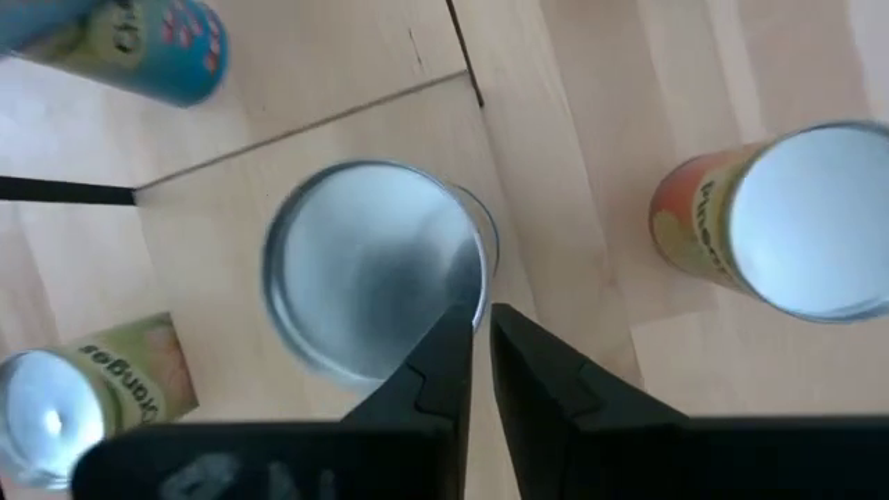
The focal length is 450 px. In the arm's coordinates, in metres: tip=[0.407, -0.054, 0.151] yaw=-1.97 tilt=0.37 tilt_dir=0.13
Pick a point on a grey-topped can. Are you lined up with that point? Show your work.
Grey-topped can: at (381, 254)
Where the gripper would land: (508, 279)
Offset right in the image ≈ -0.032 m
Offset up in the image ≈ 0.017 m
Image right, in the arm's axes = (cos(yaw), sin(yaw)) = (cos(-1.97), sin(-1.97)) = (-0.389, -0.921)
Image up, in the arm's axes = (-sin(yaw), cos(yaw)) = (0.921, -0.389)
Move = offset right * image right + offset up * image up = -0.032 * (-0.389, -0.921) + 0.017 * (0.921, -0.389) = (0.028, 0.023) m
New position = tip + move = (0.407, -0.054) + (0.028, 0.023) = (0.435, -0.031) m
Length of the move = sqrt(0.028^2 + 0.023^2) = 0.036 m
Lined up (within 0.02 m)? 0.036 >= 0.02, so no
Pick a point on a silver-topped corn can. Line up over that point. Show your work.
Silver-topped corn can: at (146, 46)
Where the gripper would land: (508, 279)
Offset right in the image ≈ -0.179 m
Offset up in the image ≈ 0.115 m
Image right, in the arm's axes = (cos(yaw), sin(yaw)) = (cos(-1.97), sin(-1.97)) = (-0.389, -0.921)
Image up, in the arm's axes = (-sin(yaw), cos(yaw)) = (0.921, -0.389)
Move = offset right * image right + offset up * image up = -0.179 * (-0.389, -0.921) + 0.115 * (0.921, -0.389) = (0.176, 0.120) m
New position = tip + move = (0.407, -0.054) + (0.176, 0.120) = (0.583, 0.066) m
Length of the move = sqrt(0.176^2 + 0.120^2) = 0.213 m
Lined up already (within 0.02 m)? 0.213 >= 0.02, so no
